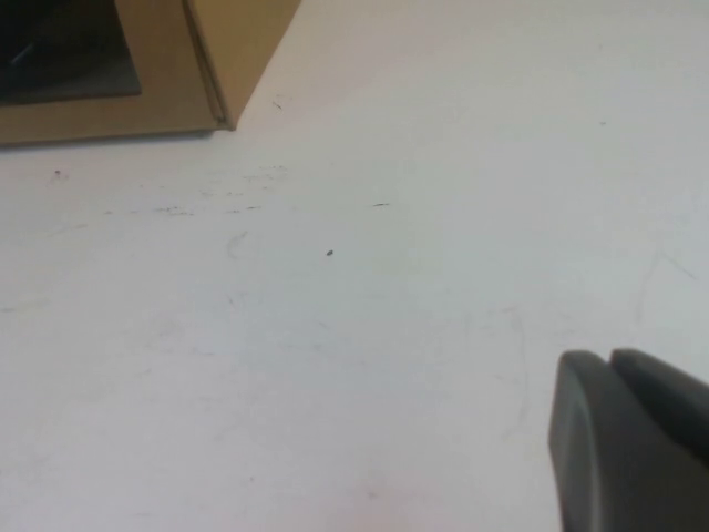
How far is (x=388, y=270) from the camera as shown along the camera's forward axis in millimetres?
348

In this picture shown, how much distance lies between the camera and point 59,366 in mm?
335

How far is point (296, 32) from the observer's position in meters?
0.62

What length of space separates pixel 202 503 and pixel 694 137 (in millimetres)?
334

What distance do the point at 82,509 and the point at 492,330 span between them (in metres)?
0.19

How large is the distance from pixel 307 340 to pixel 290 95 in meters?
0.27

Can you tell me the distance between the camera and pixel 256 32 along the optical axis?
547 mm

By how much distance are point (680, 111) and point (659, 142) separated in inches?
1.52

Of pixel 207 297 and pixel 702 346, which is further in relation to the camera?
pixel 207 297

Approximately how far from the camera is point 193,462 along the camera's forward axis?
0.28 meters

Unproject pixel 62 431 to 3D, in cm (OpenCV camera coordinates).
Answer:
(-12.6, 6.8, 30.3)

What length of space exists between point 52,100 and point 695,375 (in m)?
0.45

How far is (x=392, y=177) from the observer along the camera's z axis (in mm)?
413

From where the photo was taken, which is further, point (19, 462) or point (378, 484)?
point (19, 462)

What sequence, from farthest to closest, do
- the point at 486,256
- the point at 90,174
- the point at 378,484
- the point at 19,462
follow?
the point at 90,174 → the point at 486,256 → the point at 19,462 → the point at 378,484

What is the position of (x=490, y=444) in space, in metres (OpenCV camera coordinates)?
(0.057, 0.064, 0.261)

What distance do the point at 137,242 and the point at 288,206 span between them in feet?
0.31

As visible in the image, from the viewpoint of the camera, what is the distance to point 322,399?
0.29m

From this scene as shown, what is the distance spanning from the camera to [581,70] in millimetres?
474

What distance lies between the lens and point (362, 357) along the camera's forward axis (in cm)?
30.6

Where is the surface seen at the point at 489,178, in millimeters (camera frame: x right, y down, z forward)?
(85, -60, 394)

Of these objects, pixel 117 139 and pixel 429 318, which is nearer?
pixel 429 318

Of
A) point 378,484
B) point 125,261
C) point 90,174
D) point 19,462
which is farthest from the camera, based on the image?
point 90,174
